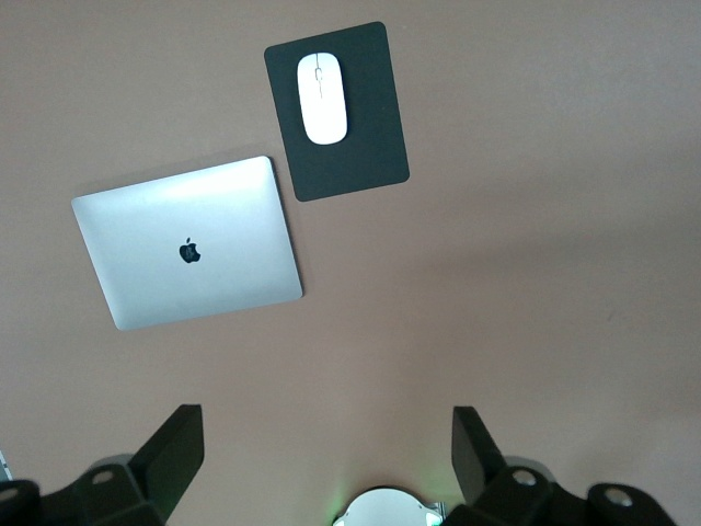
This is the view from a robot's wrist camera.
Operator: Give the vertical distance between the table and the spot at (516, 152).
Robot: ~0.0 inches
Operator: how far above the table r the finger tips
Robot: ~18.5 inches
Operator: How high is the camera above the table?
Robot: ~24.1 inches
